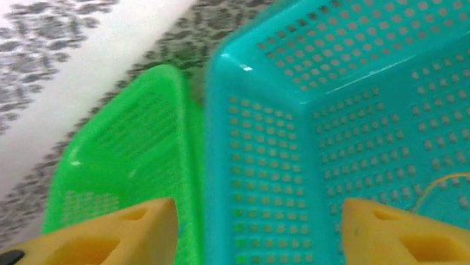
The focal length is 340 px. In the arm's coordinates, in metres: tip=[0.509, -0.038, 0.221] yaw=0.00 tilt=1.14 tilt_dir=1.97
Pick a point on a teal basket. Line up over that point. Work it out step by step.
Teal basket: pixel (383, 81)
Going straight down, the gripper lands at: (449, 257)
Offset right in the picture: about -0.016 m
Offset up in the picture: about 0.142 m
Picture right, in the arm's axes = (cos(yaw), sin(yaw)) = (cos(0.00), sin(0.00)) = (1.000, 0.000)
Picture up, in the arm's axes = (-sin(yaw), cos(yaw)) = (0.000, 1.000)
Move = offset right * picture right + offset up * picture up = -0.016 * (1.000, 0.000) + 0.142 * (0.000, 1.000) = (-0.016, 0.142) m
Goal = tip + move = (0.509, -0.038) + (-0.016, 0.142) = (0.493, 0.104) m
Length of the move = sqrt((-0.016)^2 + 0.142^2) = 0.143 m
Lined up already (within 0.02 m)? 0.143 >= 0.02, so no
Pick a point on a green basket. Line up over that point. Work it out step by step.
Green basket: pixel (135, 154)
Going straight down, the gripper lands at: (449, 257)
Offset right in the picture: about -0.364 m
Offset up in the picture: about 0.147 m
Picture right, in the arm's axes = (cos(yaw), sin(yaw)) = (cos(0.00), sin(0.00)) = (1.000, 0.000)
Picture up, in the arm's axes = (-sin(yaw), cos(yaw)) = (0.000, 1.000)
Move = offset right * picture right + offset up * picture up = -0.364 * (1.000, 0.000) + 0.147 * (0.000, 1.000) = (-0.364, 0.147) m
Goal = tip + move = (0.509, -0.038) + (-0.364, 0.147) = (0.145, 0.109) m
Length of the move = sqrt((-0.364)^2 + 0.147^2) = 0.393 m
Lined up already (within 0.02 m)? 0.393 >= 0.02, so no
